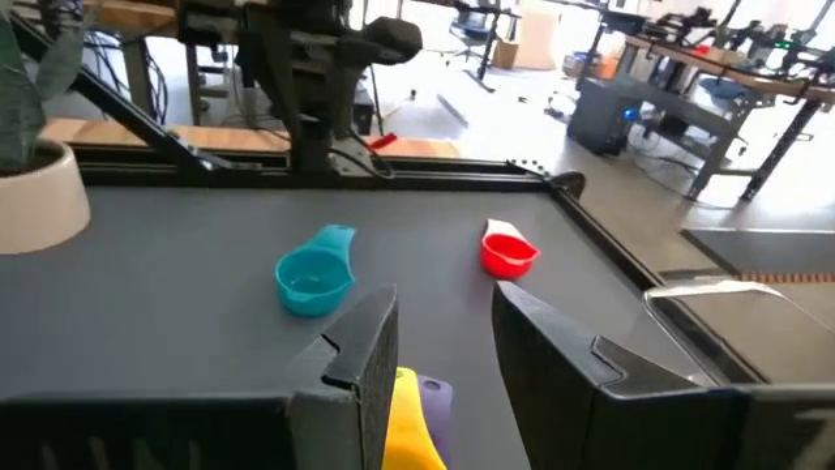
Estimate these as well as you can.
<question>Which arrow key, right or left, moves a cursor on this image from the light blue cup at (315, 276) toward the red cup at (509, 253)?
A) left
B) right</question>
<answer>B) right</answer>
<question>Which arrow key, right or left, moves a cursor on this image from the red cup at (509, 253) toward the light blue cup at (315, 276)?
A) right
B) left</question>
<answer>B) left</answer>
